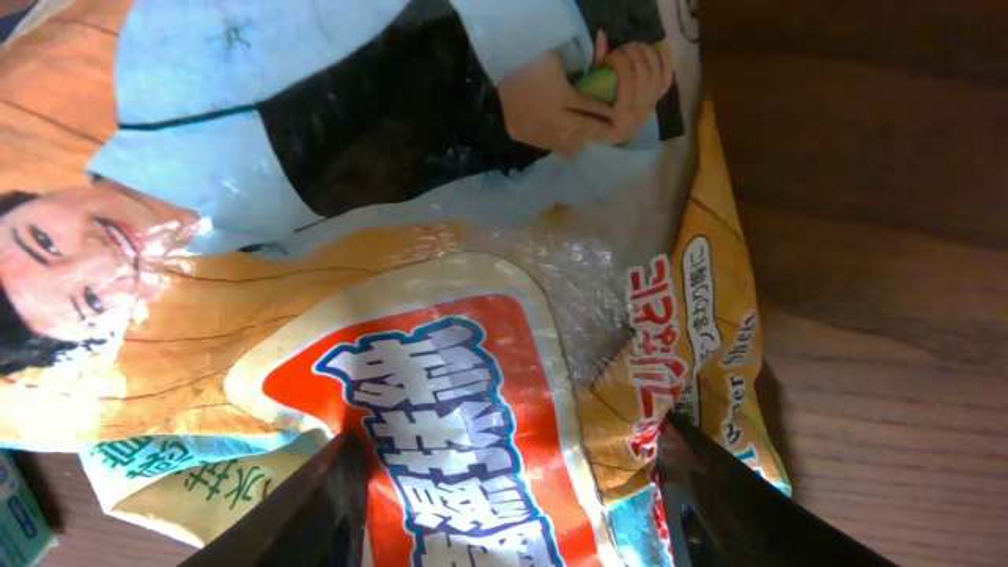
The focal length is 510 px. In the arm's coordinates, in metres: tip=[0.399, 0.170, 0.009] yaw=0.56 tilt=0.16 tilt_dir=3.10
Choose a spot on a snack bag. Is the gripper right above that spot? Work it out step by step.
Snack bag: pixel (394, 241)
Where the gripper would land: (498, 468)
Gap right in the picture ≈ -0.010 m
Gap up in the picture ≈ 0.048 m
Picture right, in the arm's axes = (cos(yaw), sin(yaw)) = (cos(0.56), sin(0.56)) = (0.847, 0.531)
Picture up, in the arm's axes = (-sin(yaw), cos(yaw)) = (-0.531, 0.847)
Move = gap right · picture right + gap up · picture up = -0.010 · (0.847, 0.531) + 0.048 · (-0.531, 0.847) = (-0.034, 0.035) m
Target = tip + move = (0.399, 0.170) + (-0.034, 0.035) = (0.365, 0.205) m
Length of the move = √((-0.034)² + 0.035²) = 0.049 m
Lined up (within 0.02 m)? 0.049 ≥ 0.02, so no
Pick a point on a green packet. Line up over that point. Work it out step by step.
Green packet: pixel (25, 534)
Where the gripper would land: (498, 468)
Gap right in the picture ≈ -0.133 m
Gap up in the picture ≈ -0.049 m
Picture right, in the arm's axes = (cos(yaw), sin(yaw)) = (cos(0.56), sin(0.56)) = (0.847, 0.531)
Picture up, in the arm's axes = (-sin(yaw), cos(yaw)) = (-0.531, 0.847)
Move = gap right · picture right + gap up · picture up = -0.133 · (0.847, 0.531) + (-0.049) · (-0.531, 0.847) = (-0.087, -0.112) m
Target = tip + move = (0.399, 0.170) + (-0.087, -0.112) = (0.312, 0.058) m
Length of the move = √((-0.087)² + (-0.112)²) = 0.142 m
Lined up to begin with (within 0.02 m)? 0.142 ≥ 0.02, so no
